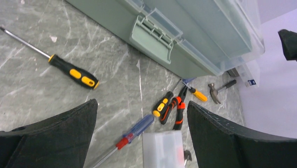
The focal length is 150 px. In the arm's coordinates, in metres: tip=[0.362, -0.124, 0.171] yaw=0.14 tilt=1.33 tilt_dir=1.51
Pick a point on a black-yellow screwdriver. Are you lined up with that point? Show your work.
Black-yellow screwdriver: pixel (73, 74)
Going straight down, the gripper lands at: (87, 119)
Error right in the image ~ -0.041 m
Error up in the image ~ 0.065 m
Image right, in the arm's axes = (cos(yaw), sin(yaw)) = (cos(0.14), sin(0.14)) = (0.990, 0.140)
Image up, in the arm's axes = (-sin(yaw), cos(yaw)) = (-0.140, 0.990)
Move = error right * image right + error up * image up = -0.041 * (0.990, 0.140) + 0.065 * (-0.140, 0.990) = (-0.050, 0.059) m
Goal = tip + move = (0.362, -0.124) + (-0.050, 0.059) = (0.312, -0.065) m
Distance to move = sqrt((-0.050)**2 + 0.059**2) = 0.077 m
Lined up (within 0.02 m)? 0.077 >= 0.02, so no
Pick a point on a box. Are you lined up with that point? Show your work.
Box: pixel (196, 38)
Going straight down, the gripper lands at: (87, 119)
Error right in the image ~ 0.132 m
Error up in the image ~ 0.149 m
Image right, in the arm's axes = (cos(yaw), sin(yaw)) = (cos(0.14), sin(0.14)) = (0.990, 0.140)
Image up, in the arm's axes = (-sin(yaw), cos(yaw)) = (-0.140, 0.990)
Move = error right * image right + error up * image up = 0.132 * (0.990, 0.140) + 0.149 * (-0.140, 0.990) = (0.110, 0.166) m
Goal = tip + move = (0.362, -0.124) + (0.110, 0.166) = (0.472, 0.042) m
Distance to move = sqrt(0.110**2 + 0.166**2) = 0.199 m
Lined up (within 0.02 m)? 0.199 >= 0.02, so no
